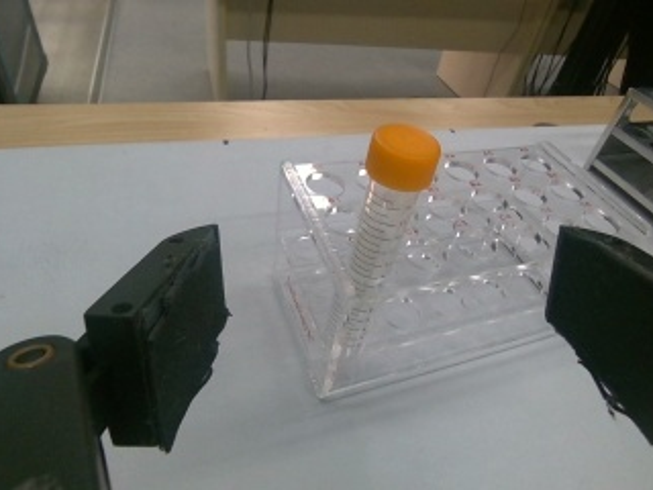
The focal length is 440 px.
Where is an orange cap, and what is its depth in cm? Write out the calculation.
Pixel: (403, 158)
Edge pixels: (370, 147), (436, 169)
Size in the image = sqrt((436 - 370)^2 + (169 - 147)^2) = 70 px
True size ≈ 2.0 cm
Depth = focal length * true size / size in the image = 440 * 2.0 / 70 = 12.6 cm
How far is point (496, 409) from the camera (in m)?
0.205
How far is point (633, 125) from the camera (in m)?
0.355
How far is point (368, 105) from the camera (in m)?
0.461
